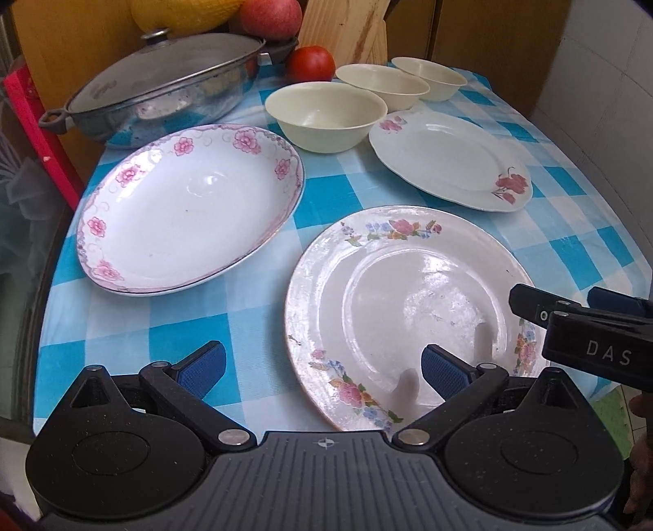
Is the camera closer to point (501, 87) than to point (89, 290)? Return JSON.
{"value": false}
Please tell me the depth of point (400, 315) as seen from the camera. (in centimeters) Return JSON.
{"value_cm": 17.8}
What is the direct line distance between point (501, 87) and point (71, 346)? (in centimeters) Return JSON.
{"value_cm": 85.2}
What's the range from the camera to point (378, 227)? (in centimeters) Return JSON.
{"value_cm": 20.5}
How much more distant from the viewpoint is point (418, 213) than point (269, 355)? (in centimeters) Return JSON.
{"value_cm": 4.7}
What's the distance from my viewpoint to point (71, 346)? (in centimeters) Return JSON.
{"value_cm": 15.6}
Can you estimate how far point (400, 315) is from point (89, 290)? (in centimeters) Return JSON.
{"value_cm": 22.5}
